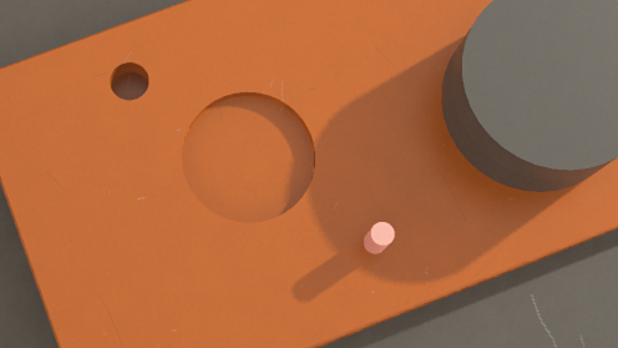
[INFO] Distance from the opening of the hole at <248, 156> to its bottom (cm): 0.3 cm
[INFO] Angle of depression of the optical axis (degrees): 77°
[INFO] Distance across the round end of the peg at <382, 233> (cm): 0.5 cm
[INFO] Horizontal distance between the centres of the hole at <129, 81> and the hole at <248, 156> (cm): 3.2 cm
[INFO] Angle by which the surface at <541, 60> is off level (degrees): 0°
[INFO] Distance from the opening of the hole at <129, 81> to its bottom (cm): 0.8 cm
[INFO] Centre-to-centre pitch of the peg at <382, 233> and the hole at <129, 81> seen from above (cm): 6.7 cm
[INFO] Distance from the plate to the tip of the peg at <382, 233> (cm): 1.2 cm
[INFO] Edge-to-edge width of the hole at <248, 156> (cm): 3.0 cm
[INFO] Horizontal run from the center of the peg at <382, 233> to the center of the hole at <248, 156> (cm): 3.4 cm
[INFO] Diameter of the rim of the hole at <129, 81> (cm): 0.9 cm
